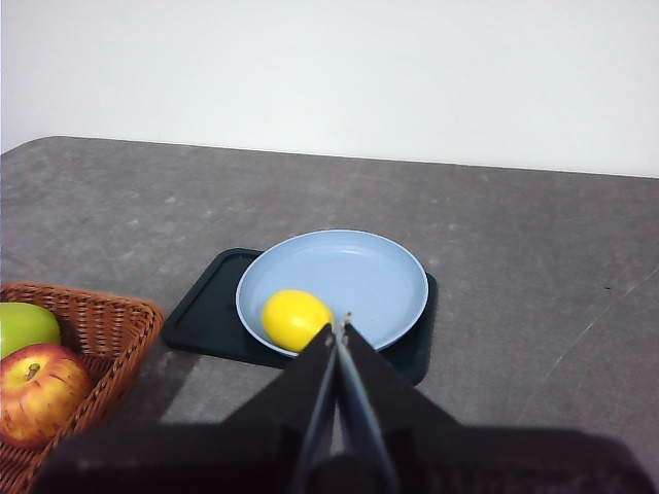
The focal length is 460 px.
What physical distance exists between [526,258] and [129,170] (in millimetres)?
646

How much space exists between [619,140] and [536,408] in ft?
1.594

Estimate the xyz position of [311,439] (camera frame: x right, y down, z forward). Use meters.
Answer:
(-0.005, 0.035, 0.084)

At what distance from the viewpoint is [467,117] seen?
2.369 feet

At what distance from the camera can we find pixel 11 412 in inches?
12.79

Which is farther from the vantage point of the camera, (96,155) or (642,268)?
(96,155)

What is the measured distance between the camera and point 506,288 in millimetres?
513

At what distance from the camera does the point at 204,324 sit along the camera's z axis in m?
0.479

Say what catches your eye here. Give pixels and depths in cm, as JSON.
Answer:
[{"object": "blue plate", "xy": [359, 273], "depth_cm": 52.2}, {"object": "green pear-like fruit", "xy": [22, 327], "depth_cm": 39.7}, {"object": "flat black tray", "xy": [201, 313], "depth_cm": 49.3}, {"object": "red-yellow apple", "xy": [38, 391], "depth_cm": 33.2}, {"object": "brown wicker basket", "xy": [108, 319], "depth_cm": 43.4}, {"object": "yellow lemon", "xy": [295, 317], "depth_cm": 41.3}]

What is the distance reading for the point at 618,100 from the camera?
659 millimetres

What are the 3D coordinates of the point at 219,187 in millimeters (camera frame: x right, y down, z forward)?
(-186, -91, 734)

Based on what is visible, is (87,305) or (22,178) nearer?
(87,305)

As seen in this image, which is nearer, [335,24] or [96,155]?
[335,24]

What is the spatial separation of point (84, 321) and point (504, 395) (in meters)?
0.388

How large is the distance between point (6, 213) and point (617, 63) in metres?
0.898

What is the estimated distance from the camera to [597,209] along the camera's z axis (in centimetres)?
63.6

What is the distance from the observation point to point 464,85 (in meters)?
0.697

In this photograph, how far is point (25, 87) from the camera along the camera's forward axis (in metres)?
0.891
